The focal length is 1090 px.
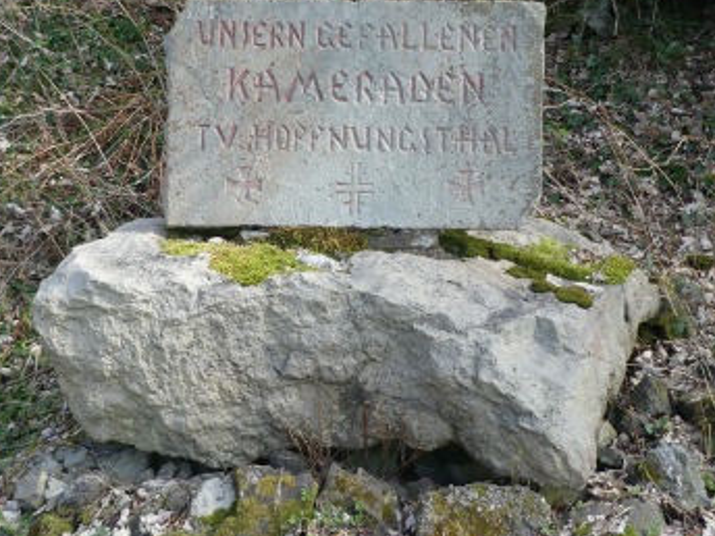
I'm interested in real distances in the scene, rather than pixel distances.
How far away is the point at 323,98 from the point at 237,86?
35 cm

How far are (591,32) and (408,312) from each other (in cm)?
389

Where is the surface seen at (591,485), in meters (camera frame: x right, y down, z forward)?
(0.85, 0.79, 4.01)

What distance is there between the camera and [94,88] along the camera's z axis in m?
6.78

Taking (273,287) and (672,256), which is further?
(672,256)

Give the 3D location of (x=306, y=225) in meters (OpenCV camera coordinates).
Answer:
(-0.21, -0.17, 4.41)

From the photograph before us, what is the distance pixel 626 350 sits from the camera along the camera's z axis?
4.39 metres

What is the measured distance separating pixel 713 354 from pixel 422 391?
1415 millimetres

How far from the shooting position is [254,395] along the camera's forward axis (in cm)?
411

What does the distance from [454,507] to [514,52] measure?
5.89 feet

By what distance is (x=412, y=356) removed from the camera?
3.98m

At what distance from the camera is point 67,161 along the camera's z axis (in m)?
6.18

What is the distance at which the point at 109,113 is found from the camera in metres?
6.47

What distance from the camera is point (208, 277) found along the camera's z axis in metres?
4.05

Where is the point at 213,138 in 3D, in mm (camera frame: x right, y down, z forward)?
(-583, -525, 4360)

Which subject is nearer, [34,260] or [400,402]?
[400,402]

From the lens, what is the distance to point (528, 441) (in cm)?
382

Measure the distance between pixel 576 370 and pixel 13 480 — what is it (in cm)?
217

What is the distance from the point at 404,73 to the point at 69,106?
2.97 metres

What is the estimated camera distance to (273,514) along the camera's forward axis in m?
3.83

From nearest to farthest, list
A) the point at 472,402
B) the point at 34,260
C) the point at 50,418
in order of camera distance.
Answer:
the point at 472,402
the point at 50,418
the point at 34,260

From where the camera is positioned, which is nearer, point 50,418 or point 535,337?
point 535,337

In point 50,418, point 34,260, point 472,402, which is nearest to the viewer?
point 472,402
